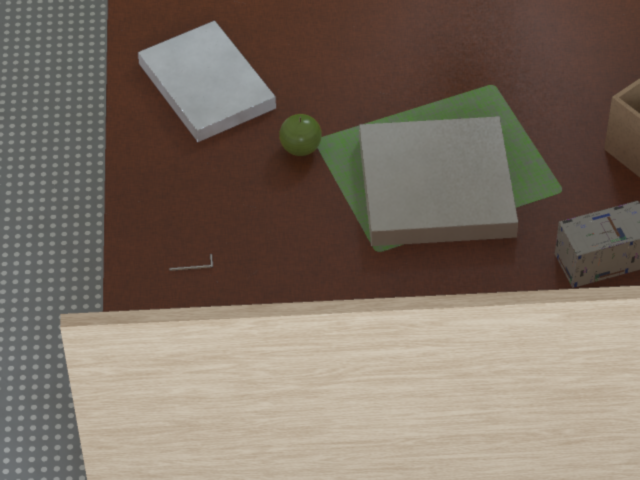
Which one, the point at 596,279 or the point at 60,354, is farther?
the point at 60,354

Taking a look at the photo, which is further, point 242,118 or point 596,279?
point 242,118

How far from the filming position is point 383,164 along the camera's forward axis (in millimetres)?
3140

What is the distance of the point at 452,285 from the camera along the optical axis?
303.4 centimetres

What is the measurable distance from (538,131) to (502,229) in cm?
23.5

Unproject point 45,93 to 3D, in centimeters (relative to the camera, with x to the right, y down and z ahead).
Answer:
(-57.0, -30.4, 419.2)

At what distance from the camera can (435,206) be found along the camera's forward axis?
3.085 m

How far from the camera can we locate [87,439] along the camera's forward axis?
8.727ft

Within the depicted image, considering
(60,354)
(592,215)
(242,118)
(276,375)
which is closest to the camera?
(276,375)

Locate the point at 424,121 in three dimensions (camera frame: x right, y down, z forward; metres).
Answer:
(0.166, -0.188, 3.197)

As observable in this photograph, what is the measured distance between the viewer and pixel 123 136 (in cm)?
323.1

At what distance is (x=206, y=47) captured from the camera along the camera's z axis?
331.8 cm

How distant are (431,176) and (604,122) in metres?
0.322

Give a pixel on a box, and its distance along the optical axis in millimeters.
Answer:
[206, 81], 3268 millimeters

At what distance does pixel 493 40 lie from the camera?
336.3 cm

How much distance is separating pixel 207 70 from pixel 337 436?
82.9 cm

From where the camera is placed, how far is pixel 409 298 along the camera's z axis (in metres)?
2.493

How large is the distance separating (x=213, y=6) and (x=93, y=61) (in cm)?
88.2
